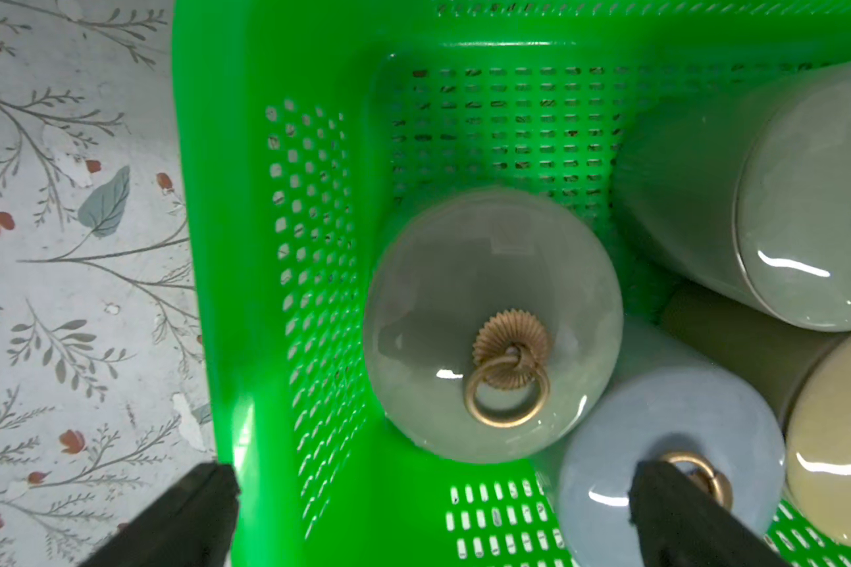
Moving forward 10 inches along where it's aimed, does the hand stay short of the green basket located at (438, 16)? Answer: no
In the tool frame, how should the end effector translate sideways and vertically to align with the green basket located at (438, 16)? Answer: You'd move 0.2 inches to the left and 3.2 inches up.
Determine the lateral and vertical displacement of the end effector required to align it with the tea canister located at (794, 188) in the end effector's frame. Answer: The sideways and vertical offset from the gripper's axis to the tea canister located at (794, 188) is 3.8 inches to the right and 1.7 inches up.
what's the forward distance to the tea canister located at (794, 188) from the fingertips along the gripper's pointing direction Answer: Around 2.2 inches forward.
